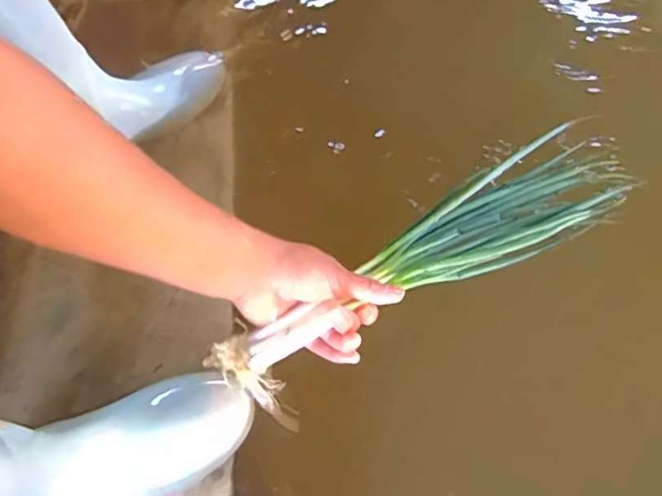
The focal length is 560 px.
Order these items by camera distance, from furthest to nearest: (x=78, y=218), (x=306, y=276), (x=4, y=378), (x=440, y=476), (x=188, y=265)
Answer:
1. (x=440, y=476)
2. (x=4, y=378)
3. (x=306, y=276)
4. (x=188, y=265)
5. (x=78, y=218)

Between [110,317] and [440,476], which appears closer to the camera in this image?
[110,317]

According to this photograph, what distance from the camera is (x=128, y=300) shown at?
56.1 cm

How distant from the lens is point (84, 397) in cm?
53.4

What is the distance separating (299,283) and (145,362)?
20.5 centimetres

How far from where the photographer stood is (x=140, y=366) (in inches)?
21.67

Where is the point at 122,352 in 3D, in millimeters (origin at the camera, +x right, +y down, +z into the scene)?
(-205, 103, 553)

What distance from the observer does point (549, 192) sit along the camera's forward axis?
566mm

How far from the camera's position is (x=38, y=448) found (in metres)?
0.40

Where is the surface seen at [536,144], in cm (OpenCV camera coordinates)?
(21.6, -10.9, 58.2)

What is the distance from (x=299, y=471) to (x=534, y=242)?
0.35 metres

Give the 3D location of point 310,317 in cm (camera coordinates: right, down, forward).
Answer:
(-1.7, 5.7, 45.8)

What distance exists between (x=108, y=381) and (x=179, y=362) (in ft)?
0.23

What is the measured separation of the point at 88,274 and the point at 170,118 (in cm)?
19.9

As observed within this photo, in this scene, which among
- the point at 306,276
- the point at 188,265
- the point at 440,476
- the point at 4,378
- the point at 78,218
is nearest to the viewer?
the point at 78,218

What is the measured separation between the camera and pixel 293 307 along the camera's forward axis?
0.46 metres

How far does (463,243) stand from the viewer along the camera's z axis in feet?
1.71

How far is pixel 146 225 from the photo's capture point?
1.191 feet

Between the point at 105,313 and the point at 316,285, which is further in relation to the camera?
the point at 105,313

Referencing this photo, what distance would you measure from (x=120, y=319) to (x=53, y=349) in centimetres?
9.0

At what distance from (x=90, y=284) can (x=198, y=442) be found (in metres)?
0.20

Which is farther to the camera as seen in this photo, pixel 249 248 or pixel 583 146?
pixel 583 146

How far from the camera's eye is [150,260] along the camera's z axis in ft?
1.26
